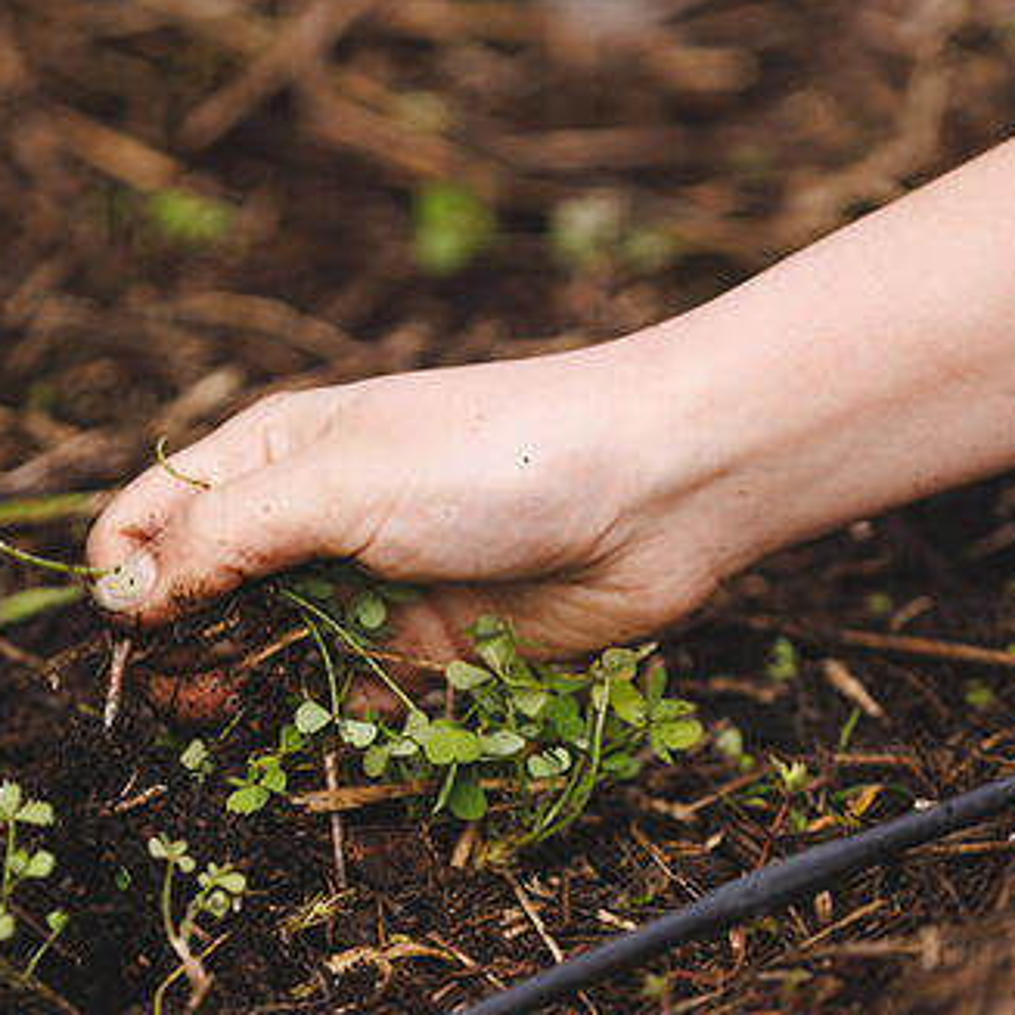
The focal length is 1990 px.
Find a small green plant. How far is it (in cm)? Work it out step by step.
Location: (473, 721)
Opposite edges: (187, 752), (690, 746)
Span in the image = √((690 − 187)² + (752 − 746)²) = 503 px
True span ≈ 12.5 cm
Distance from the camera = focal length × true span ÷ span in the image = 1990 × 12.5 ÷ 503 = 49.5 cm
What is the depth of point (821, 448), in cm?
51.8
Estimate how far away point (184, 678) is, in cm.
51.0
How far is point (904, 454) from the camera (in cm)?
52.0
